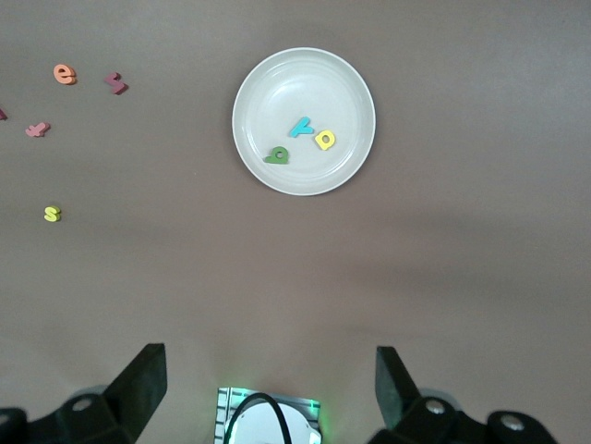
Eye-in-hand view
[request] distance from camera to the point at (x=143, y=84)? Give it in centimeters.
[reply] Approximately 51.2 centimeters
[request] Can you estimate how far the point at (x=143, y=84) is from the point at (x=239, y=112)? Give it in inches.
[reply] Approximately 5.9 inches
